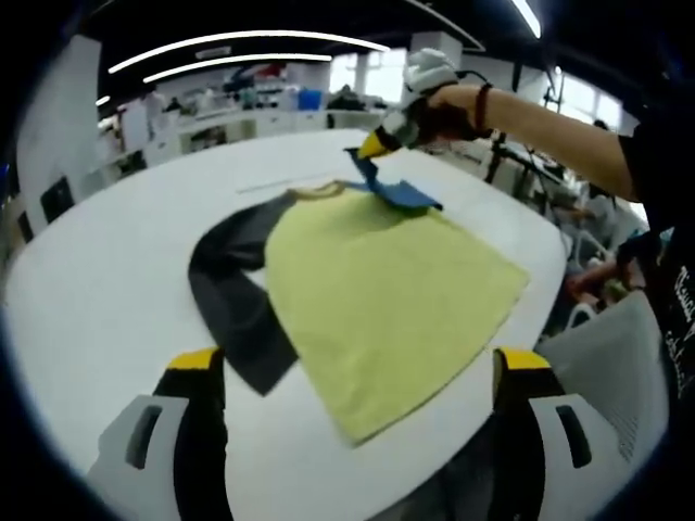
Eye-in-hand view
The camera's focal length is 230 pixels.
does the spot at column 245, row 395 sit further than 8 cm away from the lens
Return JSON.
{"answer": true}
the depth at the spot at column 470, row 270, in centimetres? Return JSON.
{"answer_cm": 31.5}
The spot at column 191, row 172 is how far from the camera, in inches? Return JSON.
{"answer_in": 22.5}
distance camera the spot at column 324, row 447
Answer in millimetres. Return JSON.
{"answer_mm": 135}
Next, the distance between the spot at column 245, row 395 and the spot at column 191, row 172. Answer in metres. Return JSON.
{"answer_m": 0.715}
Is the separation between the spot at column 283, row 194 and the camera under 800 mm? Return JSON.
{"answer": true}
